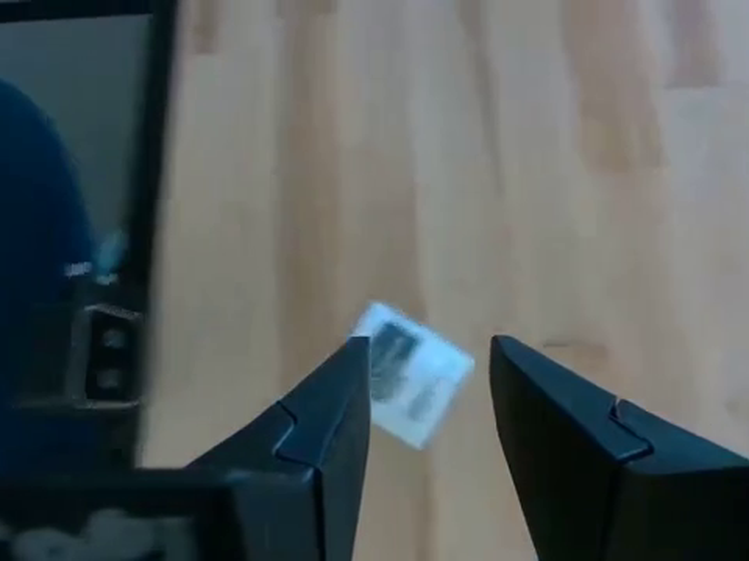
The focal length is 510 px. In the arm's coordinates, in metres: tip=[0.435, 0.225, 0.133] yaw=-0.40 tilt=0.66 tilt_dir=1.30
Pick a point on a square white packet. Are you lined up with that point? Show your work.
Square white packet: at (422, 366)
Spot straight below the gripper: (446, 401)
Gap right in the image: about -0.011 m
Gap up in the image: about 0.016 m
Image right, in the arm's axes = (cos(yaw), sin(yaw)) = (cos(-0.40), sin(-0.40)) = (0.921, -0.389)
Image up, in the arm's axes = (-sin(yaw), cos(yaw)) = (0.389, 0.921)
Move = gap right * image right + gap up * image up = -0.011 * (0.921, -0.389) + 0.016 * (0.389, 0.921) = (-0.004, 0.019) m
Target = tip + move = (0.435, 0.225) + (-0.004, 0.019) = (0.431, 0.244) m
Length of the move = sqrt((-0.004)^2 + 0.019^2) = 0.019 m
Lined up (within 0.02 m)? 0.019 < 0.02, so yes
